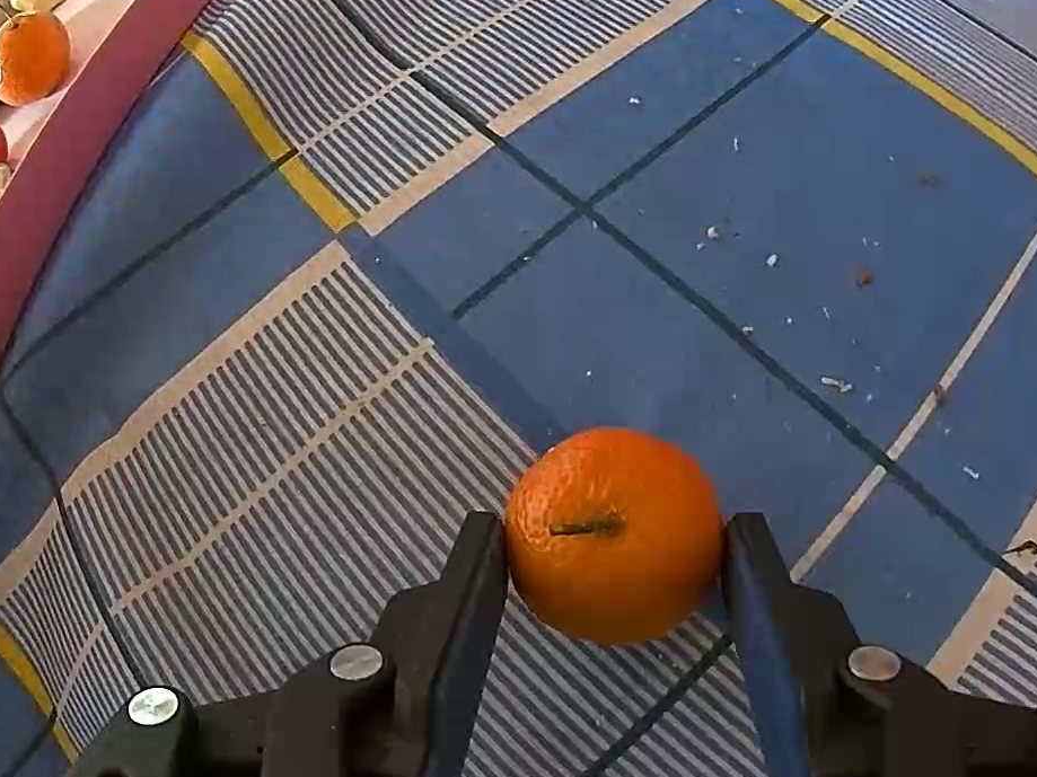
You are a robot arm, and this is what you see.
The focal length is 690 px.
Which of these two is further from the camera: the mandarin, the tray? the tray
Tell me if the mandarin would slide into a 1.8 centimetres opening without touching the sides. no
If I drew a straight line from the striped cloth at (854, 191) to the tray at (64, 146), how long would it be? 24.7 centimetres
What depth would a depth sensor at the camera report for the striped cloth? 17.7 centimetres
